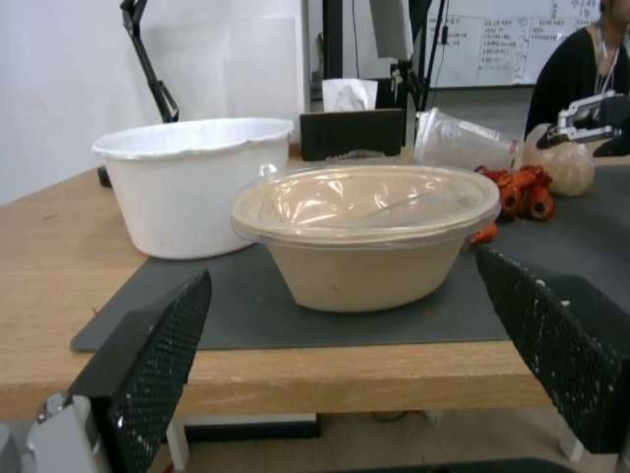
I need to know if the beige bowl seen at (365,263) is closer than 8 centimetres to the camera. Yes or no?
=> No
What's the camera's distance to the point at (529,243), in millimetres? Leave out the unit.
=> 332
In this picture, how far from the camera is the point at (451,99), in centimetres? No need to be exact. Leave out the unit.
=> 261
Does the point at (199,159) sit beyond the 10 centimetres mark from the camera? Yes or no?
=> Yes
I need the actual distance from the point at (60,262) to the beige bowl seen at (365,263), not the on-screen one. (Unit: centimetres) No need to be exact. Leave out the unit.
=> 35
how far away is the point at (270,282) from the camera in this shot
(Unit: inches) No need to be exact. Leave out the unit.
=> 12
